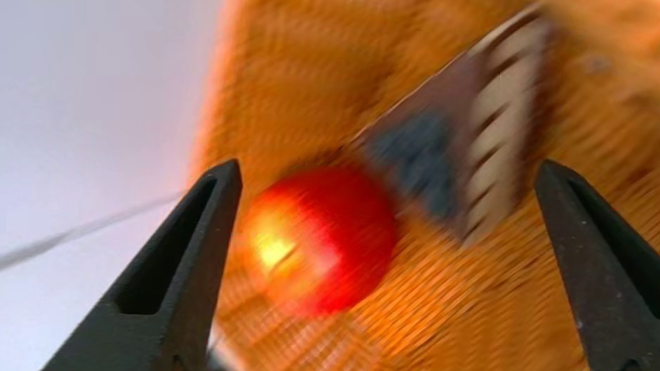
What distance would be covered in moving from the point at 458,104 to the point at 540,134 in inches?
2.40

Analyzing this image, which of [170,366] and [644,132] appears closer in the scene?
[170,366]

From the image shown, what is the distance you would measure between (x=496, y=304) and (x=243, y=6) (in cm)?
18.7

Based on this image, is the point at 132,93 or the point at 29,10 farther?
the point at 132,93

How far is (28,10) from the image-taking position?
0.251 m

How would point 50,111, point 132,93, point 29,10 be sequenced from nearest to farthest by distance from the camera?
point 29,10 → point 50,111 → point 132,93

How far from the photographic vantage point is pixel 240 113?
235 mm

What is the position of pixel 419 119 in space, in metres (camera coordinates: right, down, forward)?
(0.035, -0.026, 0.177)

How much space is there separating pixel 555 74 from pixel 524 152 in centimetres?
3.5

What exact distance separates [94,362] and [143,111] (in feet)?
0.916

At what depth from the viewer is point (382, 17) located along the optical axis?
0.728 ft

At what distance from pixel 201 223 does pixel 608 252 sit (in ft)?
0.264

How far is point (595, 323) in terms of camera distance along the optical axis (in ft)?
0.280

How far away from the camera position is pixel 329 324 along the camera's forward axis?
1.023 ft

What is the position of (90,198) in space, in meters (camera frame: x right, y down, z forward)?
(-0.173, 0.010, 0.334)

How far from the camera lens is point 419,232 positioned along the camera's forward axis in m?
0.256

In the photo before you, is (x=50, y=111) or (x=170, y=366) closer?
(x=170, y=366)

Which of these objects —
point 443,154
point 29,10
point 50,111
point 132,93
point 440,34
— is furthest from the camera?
point 132,93

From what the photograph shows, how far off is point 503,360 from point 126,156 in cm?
27.8

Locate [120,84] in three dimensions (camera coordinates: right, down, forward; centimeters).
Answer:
(-13.5, -6.5, 29.9)

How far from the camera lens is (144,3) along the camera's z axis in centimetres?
27.8

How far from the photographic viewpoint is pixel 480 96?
6.18 inches

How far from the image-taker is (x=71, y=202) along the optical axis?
12.87 inches
